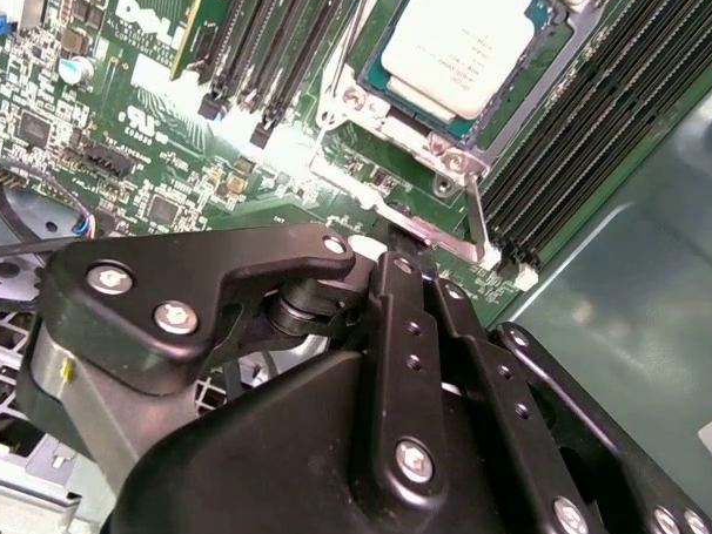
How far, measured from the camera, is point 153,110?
186mm

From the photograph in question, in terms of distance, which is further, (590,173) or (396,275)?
(590,173)

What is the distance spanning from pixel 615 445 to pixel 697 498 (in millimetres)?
48

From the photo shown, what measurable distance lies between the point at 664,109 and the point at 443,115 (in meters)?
0.085

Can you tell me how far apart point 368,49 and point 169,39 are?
2.91 inches

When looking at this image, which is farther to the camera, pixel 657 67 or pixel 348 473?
pixel 657 67

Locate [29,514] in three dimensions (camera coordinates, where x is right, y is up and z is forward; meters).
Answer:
(-0.135, -0.103, 0.192)

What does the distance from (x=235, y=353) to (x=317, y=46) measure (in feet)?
0.398

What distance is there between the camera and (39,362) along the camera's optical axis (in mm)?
74

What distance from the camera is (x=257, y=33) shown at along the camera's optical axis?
6.54 inches

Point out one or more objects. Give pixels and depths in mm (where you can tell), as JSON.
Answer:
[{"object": "cpu", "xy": [470, 46], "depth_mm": 162}, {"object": "thin socket lever", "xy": [475, 216]}]

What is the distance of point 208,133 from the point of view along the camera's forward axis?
19.0cm

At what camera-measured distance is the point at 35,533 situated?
199 mm

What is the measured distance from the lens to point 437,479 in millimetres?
62

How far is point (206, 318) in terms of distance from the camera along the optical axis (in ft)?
0.241

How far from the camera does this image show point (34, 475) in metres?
0.182

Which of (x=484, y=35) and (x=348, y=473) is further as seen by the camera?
(x=484, y=35)

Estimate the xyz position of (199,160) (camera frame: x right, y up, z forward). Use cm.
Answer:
(-6.6, 4.5, 19.6)
